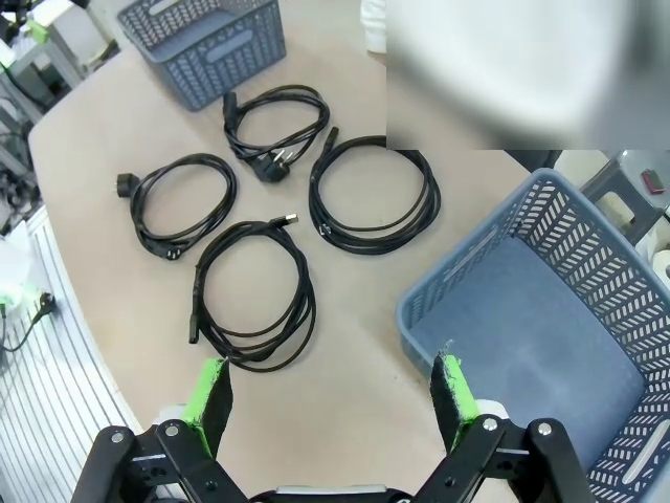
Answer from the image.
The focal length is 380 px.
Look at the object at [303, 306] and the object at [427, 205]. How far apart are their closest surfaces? 17 millimeters
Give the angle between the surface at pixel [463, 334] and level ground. 1 deg
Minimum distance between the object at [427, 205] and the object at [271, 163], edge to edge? 9 millimeters
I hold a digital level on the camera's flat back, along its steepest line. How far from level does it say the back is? 23 deg
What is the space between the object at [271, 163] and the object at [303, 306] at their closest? 52 millimeters
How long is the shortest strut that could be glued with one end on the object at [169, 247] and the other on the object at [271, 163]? 18 millimeters
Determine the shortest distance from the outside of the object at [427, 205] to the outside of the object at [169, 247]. 100 millimeters
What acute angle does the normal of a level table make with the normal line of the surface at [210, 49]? 87 deg
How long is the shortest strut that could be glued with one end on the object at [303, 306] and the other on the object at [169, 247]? 15 millimeters
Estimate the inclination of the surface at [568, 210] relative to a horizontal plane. 88 deg
